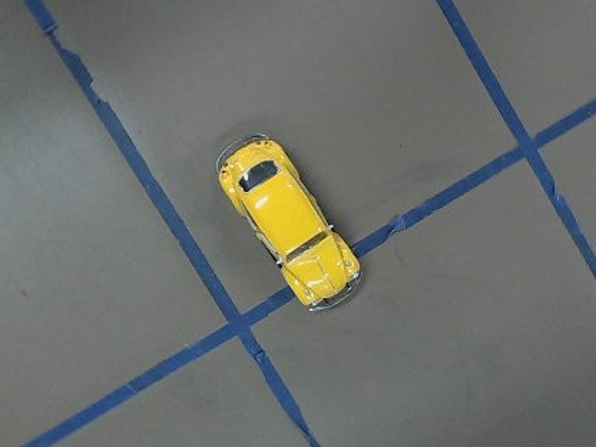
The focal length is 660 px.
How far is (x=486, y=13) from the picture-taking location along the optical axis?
18.11 inches

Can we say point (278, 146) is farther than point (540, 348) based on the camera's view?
No

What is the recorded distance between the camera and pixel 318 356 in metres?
0.466

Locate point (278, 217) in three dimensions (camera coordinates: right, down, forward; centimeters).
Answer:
(-1.2, -0.4, 42.1)

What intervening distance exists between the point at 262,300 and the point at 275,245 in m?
0.054

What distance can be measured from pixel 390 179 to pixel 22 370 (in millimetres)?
283

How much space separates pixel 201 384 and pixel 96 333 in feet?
0.260

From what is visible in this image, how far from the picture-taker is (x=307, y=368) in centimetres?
46.6

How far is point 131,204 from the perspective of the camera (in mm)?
454

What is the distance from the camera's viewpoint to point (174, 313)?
18.07 inches

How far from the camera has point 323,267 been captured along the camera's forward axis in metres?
0.434

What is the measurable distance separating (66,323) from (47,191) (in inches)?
3.53

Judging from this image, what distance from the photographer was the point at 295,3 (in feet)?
1.488

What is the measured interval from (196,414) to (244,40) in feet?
0.851

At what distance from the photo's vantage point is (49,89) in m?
0.448

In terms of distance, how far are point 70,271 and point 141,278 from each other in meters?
0.047

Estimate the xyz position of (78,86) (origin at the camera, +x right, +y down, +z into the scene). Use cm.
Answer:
(-14.6, -9.1, 44.9)

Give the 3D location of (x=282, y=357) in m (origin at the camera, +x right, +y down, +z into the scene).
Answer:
(-0.010, 0.094, 0.464)

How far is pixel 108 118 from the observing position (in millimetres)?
451
